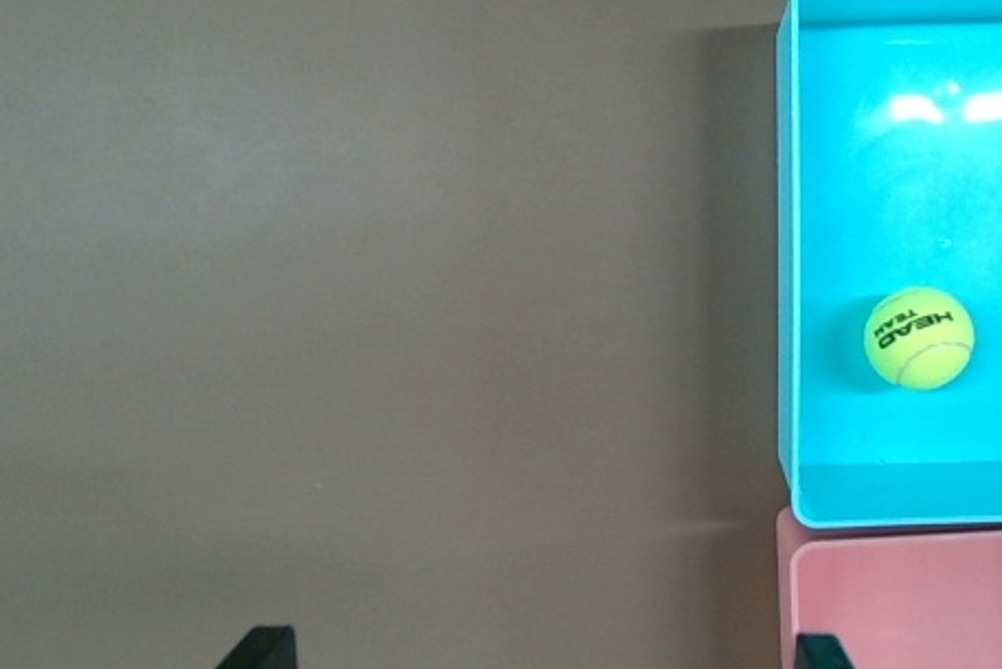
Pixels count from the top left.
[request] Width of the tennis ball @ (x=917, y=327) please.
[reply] 6.3 centimeters, roughly.
